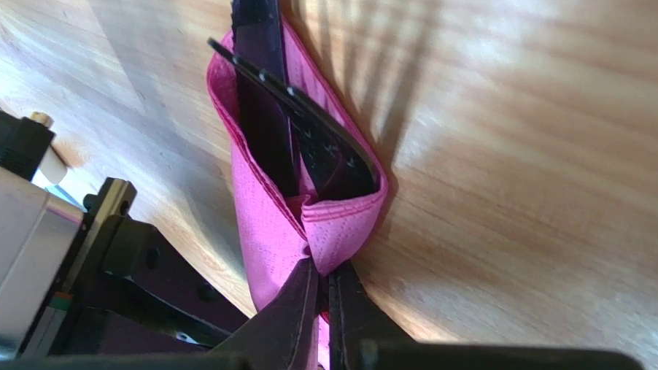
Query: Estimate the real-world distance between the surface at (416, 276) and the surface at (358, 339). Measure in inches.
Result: 1.7
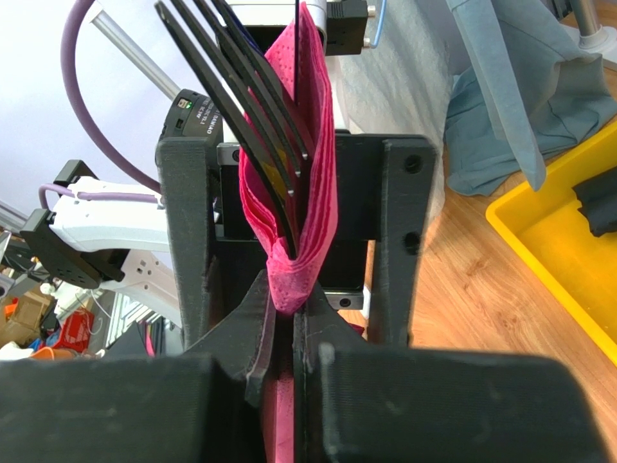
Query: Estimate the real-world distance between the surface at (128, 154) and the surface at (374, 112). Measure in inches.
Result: 19.2
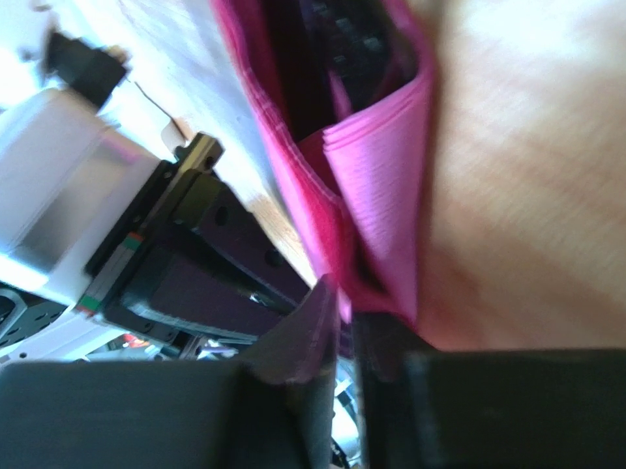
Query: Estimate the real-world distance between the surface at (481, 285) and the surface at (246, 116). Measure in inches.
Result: 4.8
